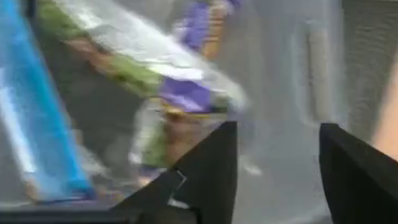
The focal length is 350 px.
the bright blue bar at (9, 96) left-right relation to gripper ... Left
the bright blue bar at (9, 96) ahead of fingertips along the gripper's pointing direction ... 5 cm
